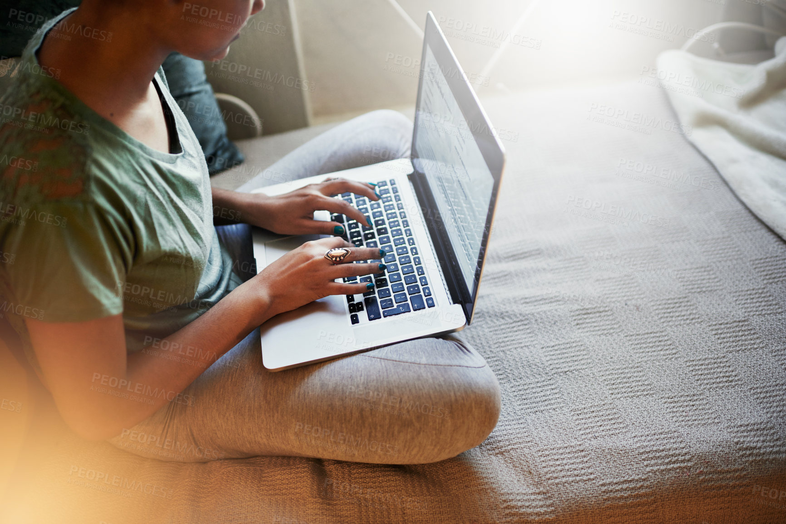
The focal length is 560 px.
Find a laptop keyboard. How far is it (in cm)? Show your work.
Location: (397, 259)
Opposite edges: (378, 182), (394, 315)
Size in pixels = √((394 − 378)² + (315 − 182)²) = 134 px
Physical size ≈ 15.3 cm
Distance = focal length × physical size / size in pixels = 560 × 15.3 / 134 = 63.9 cm
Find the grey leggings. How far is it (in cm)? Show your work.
Location: (333, 390)
Opposite edges: (267, 453), (408, 123)
Size in pixels = √((408 − 267)² + (453 − 123)²) = 359 px
Physical size ≈ 35.4 cm
Distance = focal length × physical size / size in pixels = 560 × 35.4 / 359 = 55.2 cm
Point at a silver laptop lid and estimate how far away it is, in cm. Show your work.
Location: (453, 166)
Opposite edges: (430, 11), (470, 320)
Size in pixels = √((470 − 430)² + (320 − 11)²) = 312 px
Physical size ≈ 33.4 cm
Distance = focal length × physical size / size in pixels = 560 × 33.4 / 312 = 59.9 cm
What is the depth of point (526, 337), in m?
0.67
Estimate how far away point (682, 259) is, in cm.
72.3
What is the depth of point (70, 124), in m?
0.46
